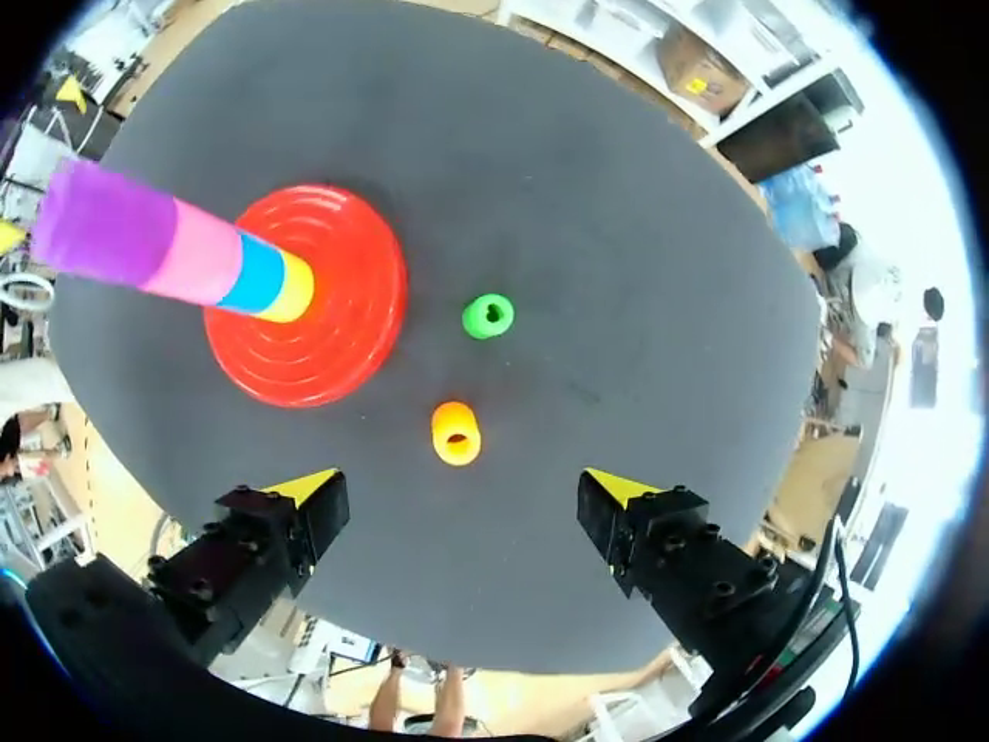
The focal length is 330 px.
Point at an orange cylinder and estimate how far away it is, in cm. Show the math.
Pixel: (455, 424)
Edge pixels: (433, 434), (479, 434)
Apparent size = 479 - 433 = 46 px
Actual size ≈ 2.8 cm
Depth = focal length * actual size / apparent size = 330 * 2.8 / 46 = 20.1 cm
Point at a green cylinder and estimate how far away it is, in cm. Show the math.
Pixel: (489, 316)
Edge pixels: (482, 295), (493, 335)
Apparent size = sqrt((493 - 482)^2 + (335 - 295)^2) = 41 px
Actual size ≈ 2.4 cm
Depth = focal length * actual size / apparent size = 330 * 2.4 / 41 = 19.3 cm
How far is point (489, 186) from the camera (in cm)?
23.6
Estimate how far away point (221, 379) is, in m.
0.216
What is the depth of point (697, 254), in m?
0.262
